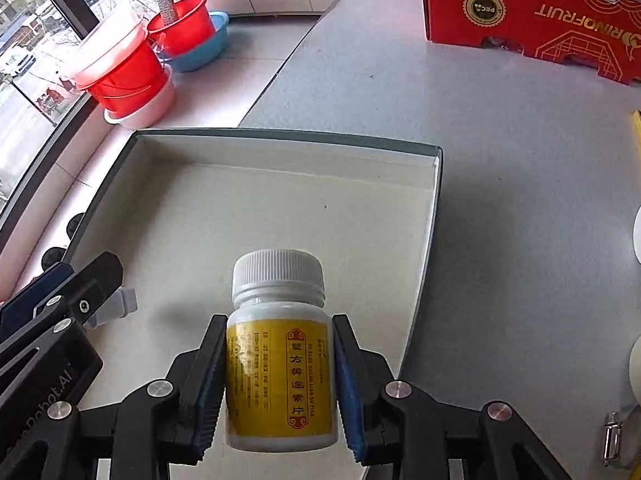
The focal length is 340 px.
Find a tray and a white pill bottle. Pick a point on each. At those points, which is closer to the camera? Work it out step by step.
Tray: at (186, 200), depth ≈ 22.0 cm
White pill bottle: at (281, 357), depth ≈ 8.9 cm
Compare the depths: 8.9 < 22.0
Closer to the camera: white pill bottle
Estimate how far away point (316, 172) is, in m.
0.192
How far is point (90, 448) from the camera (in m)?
0.062
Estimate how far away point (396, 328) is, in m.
0.147
